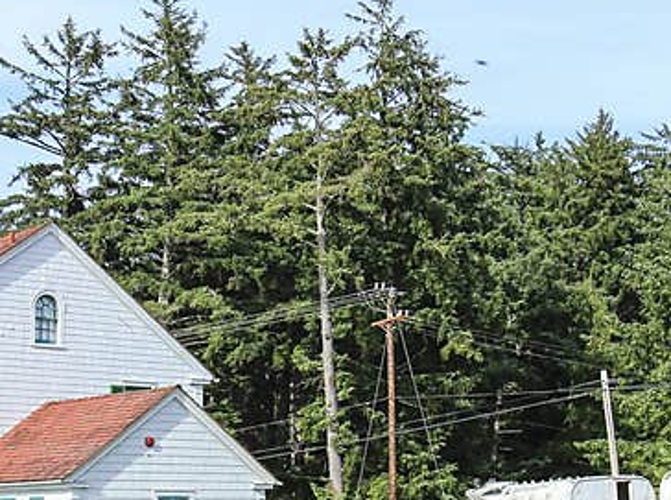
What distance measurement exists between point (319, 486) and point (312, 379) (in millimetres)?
4383

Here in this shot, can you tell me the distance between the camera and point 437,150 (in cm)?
4973

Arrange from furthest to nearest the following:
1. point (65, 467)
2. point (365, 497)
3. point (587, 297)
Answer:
point (587, 297), point (365, 497), point (65, 467)

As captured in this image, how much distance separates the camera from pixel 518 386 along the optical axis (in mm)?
54513

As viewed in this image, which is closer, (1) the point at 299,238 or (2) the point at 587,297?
(1) the point at 299,238

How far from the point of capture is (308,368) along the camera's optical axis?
159 feet

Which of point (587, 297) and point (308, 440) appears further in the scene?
point (587, 297)

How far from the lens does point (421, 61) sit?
50.5 metres

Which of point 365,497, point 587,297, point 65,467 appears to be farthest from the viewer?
point 587,297

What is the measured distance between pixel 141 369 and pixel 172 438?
21.0ft

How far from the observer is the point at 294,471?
5292 cm

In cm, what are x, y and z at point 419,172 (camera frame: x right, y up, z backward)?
(306, 281, -4927)

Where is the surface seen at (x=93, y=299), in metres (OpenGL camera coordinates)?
(-6.54, -1.35, -35.88)

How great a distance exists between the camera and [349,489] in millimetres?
49353

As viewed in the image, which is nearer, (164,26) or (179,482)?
(179,482)

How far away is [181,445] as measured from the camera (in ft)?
100

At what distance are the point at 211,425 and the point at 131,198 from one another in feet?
90.8

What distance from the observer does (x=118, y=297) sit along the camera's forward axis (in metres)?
36.5

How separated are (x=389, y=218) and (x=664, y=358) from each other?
12517 millimetres

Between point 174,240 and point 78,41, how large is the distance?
51.7ft

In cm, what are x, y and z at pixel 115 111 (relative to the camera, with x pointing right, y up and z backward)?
(-1044, 651, -6368)

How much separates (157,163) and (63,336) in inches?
1025

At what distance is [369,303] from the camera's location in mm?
49089
